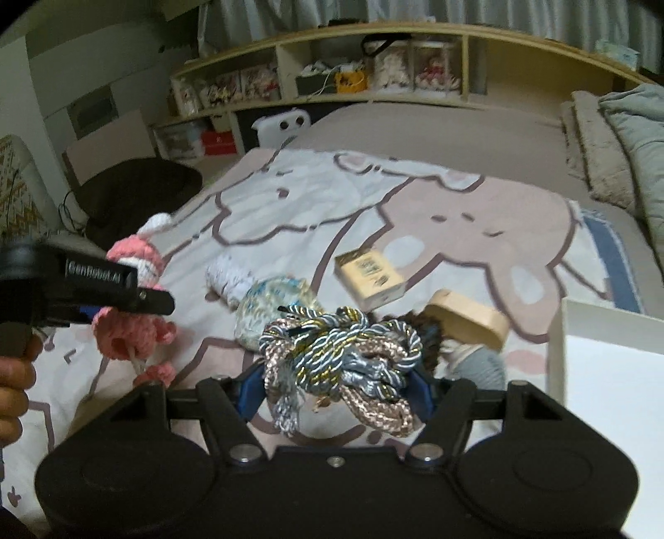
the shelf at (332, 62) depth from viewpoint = 1.05 m.
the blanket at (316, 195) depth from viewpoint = 0.51 m.
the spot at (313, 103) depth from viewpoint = 1.07 m.
